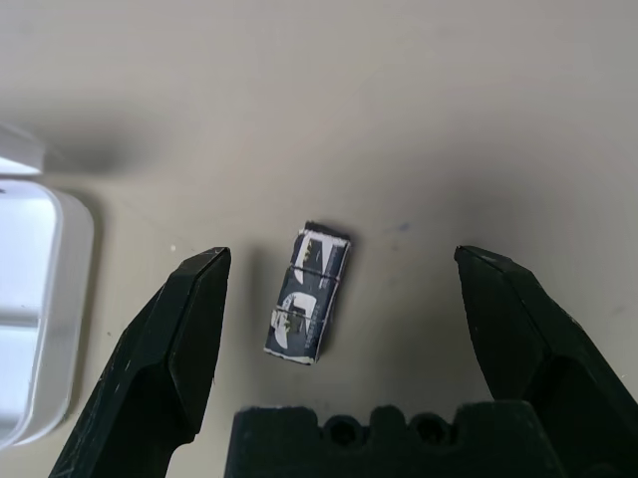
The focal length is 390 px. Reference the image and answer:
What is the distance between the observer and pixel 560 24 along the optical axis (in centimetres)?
14.6

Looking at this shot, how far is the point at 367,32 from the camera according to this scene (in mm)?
153

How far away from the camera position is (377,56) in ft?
0.492

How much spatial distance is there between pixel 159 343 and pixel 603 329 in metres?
0.131

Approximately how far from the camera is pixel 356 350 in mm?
130

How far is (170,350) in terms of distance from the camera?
77mm

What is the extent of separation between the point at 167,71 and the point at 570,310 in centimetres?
17.2

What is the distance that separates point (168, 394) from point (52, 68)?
0.512ft

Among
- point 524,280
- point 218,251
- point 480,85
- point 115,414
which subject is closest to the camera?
point 115,414

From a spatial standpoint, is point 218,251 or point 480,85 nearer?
point 218,251

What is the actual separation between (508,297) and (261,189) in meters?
0.089

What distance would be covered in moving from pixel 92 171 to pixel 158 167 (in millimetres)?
27

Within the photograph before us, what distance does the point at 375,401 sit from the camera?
4.96 inches

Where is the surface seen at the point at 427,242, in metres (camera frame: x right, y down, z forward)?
(0.039, 0.002, 0.134)

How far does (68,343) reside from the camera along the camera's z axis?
0.134 m

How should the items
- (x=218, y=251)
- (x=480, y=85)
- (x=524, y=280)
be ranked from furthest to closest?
(x=480, y=85)
(x=218, y=251)
(x=524, y=280)

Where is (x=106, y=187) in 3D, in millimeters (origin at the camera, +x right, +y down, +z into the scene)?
(-80, -19, 150)

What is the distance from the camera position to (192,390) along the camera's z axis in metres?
0.085

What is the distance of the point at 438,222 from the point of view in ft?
0.444

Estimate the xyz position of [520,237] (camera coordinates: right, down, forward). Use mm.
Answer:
(70, 0, 132)

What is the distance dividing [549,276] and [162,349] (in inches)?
4.71

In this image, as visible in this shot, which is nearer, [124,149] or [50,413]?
[50,413]

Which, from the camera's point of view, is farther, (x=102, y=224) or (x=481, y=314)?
(x=102, y=224)
